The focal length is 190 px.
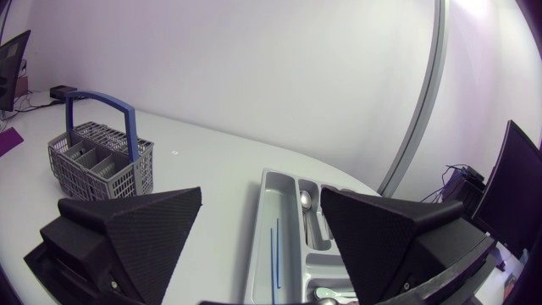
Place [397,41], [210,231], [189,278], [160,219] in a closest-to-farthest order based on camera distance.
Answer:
[160,219] < [189,278] < [210,231] < [397,41]

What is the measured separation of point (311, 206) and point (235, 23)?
698 mm

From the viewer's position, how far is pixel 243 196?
460mm

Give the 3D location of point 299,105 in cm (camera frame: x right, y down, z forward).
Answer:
(14.8, -15.2, 76.9)

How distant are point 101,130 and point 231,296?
41.4 cm

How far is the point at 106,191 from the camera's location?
0.692ft

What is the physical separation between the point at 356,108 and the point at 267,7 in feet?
1.859

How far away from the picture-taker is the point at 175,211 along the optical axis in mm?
71

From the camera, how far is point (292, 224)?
372mm

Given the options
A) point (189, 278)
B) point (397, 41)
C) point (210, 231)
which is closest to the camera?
point (189, 278)

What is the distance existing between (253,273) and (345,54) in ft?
2.593

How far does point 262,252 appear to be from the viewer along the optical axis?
1.024 ft

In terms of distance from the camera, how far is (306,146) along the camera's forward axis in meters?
0.834

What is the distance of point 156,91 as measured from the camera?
2.482 ft

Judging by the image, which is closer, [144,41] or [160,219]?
[160,219]

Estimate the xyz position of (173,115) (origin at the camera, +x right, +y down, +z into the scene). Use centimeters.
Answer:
(-40.7, -12.3, 80.0)

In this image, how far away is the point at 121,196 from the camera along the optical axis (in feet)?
0.804

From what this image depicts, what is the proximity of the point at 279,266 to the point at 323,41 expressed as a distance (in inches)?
29.76

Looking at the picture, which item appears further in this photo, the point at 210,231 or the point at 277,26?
the point at 277,26

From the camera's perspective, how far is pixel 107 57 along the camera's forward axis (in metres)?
0.681

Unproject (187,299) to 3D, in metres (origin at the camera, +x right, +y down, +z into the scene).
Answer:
(-0.109, 0.225, 0.192)

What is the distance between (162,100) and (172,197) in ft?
2.783

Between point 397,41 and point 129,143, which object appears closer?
point 129,143
